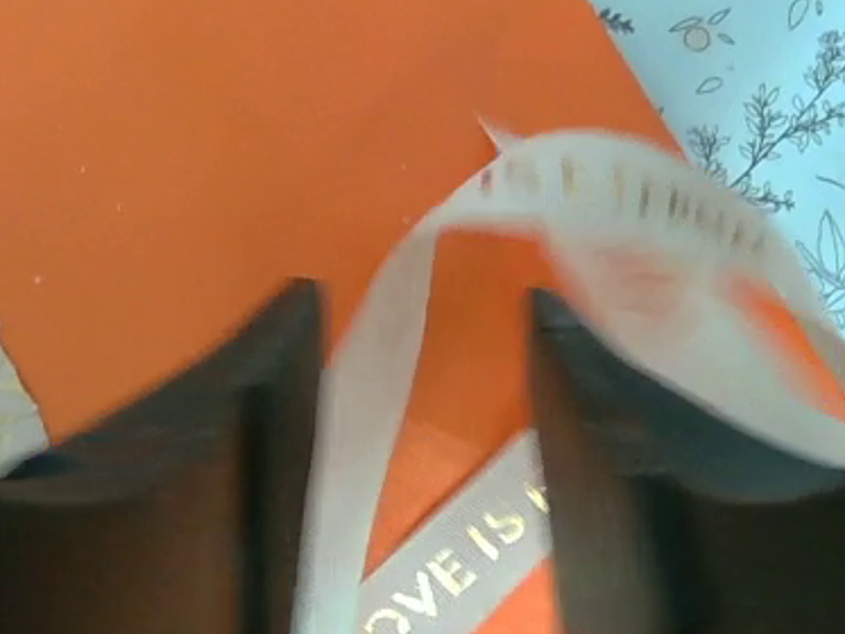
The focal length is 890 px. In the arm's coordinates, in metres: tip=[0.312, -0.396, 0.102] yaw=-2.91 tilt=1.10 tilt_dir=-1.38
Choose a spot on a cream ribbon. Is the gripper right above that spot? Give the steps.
Cream ribbon: pixel (605, 200)
Where the gripper would land: (409, 326)
Offset right in the image ≈ 0.042 m
Offset up in the image ≈ 0.026 m
Image right, in the arm's axes = (cos(yaw), sin(yaw)) = (cos(-2.91), sin(-2.91)) = (-0.973, -0.230)
Image up, in the arm's axes = (-sin(yaw), cos(yaw)) = (0.230, -0.973)
Move = offset right × image right + offset up × image up = 0.042 × (-0.973, -0.230) + 0.026 × (0.230, -0.973) = (-0.035, -0.035) m
Goal = tip + move = (0.312, -0.396) + (-0.035, -0.035) = (0.277, -0.431) m
Length of the move = √((-0.035)² + (-0.035)²) = 0.049 m
Lined up (within 0.02 m)? 0.049 ≥ 0.02, so no
